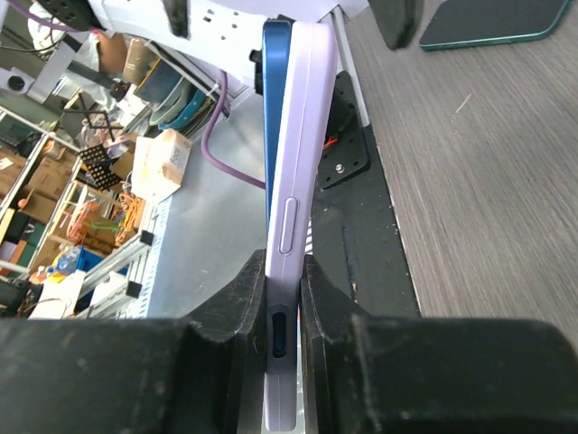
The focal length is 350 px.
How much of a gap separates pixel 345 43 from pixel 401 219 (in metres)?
0.361

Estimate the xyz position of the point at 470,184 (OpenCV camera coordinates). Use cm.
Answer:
(16.2, -2.8, 31.5)

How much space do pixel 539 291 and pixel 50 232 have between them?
11.280 feet

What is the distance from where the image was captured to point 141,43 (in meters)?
0.715

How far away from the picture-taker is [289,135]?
95 millimetres

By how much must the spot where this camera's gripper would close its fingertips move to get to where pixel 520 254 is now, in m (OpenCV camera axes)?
(0.175, 0.010, 0.113)

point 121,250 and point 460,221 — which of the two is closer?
point 460,221

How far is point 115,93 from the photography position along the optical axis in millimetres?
1205

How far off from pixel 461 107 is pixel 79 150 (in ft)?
13.100

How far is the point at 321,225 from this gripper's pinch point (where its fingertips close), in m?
0.270

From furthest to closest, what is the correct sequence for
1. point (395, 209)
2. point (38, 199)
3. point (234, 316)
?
1. point (38, 199)
2. point (395, 209)
3. point (234, 316)

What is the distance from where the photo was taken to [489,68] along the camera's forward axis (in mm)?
358

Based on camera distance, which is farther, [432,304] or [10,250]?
[10,250]

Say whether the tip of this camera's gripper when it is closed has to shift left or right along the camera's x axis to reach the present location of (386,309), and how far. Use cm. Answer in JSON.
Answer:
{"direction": "right", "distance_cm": 8.9}

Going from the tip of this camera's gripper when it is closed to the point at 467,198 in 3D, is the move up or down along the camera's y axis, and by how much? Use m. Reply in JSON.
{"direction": "up", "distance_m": 0.034}

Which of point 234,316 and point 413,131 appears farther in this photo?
point 413,131

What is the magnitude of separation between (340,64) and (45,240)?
317.2 cm

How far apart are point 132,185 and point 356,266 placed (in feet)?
1.835

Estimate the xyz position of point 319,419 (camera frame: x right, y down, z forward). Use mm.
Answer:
(5, 38, 66)

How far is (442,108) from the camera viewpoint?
377 millimetres

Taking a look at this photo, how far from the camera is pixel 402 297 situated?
0.310 metres

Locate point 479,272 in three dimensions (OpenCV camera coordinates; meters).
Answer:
(0.149, 0.044, 0.277)

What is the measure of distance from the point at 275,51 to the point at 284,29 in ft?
0.033

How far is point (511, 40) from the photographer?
1.147ft

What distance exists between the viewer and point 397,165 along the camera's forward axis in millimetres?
382

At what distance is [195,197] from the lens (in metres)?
0.688

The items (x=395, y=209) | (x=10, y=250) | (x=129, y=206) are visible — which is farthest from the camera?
(x=10, y=250)
